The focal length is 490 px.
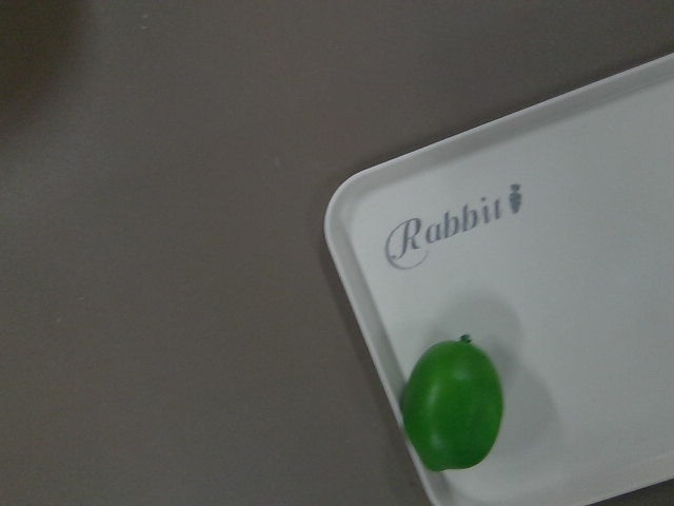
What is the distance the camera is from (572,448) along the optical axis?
286 mm

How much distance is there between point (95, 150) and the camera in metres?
0.309

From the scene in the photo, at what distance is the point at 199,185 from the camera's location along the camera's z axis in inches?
11.97

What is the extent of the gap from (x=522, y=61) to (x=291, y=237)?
17.2 centimetres

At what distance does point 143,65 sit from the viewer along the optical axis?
30.6 centimetres

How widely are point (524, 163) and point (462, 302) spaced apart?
0.089 metres

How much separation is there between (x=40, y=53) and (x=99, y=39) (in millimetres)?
40

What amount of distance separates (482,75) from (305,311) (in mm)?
176

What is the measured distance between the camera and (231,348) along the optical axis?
303mm

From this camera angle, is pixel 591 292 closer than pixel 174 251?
Yes

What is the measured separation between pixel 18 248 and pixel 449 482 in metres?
0.306

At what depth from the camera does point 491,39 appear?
0.950ft

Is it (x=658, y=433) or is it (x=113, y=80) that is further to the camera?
(x=113, y=80)

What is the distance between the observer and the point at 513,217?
28.7 centimetres

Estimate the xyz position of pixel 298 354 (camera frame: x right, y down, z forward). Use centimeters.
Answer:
(-2.4, 6.0, 30.0)

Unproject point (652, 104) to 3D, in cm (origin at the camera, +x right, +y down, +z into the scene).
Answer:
(18.1, -8.7, 28.1)

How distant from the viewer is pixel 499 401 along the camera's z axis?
0.819 ft

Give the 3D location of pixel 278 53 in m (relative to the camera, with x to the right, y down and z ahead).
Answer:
(-0.036, -0.124, 0.300)

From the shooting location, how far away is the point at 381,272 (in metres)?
0.294

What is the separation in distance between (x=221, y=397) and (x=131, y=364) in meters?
0.062
